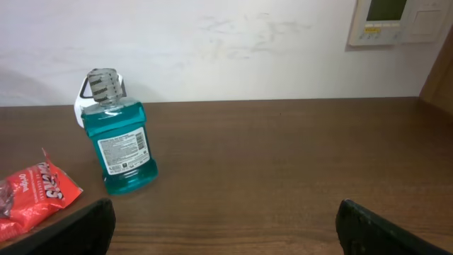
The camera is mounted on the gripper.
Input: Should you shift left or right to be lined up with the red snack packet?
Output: left
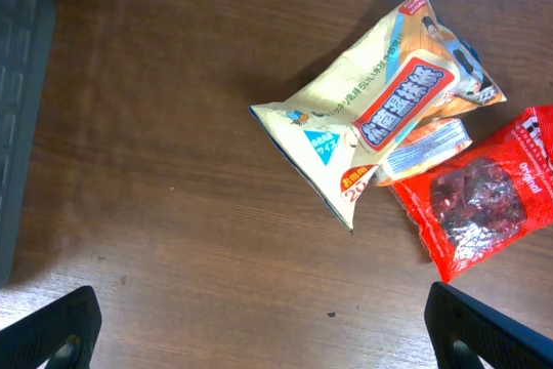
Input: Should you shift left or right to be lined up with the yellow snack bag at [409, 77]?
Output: right
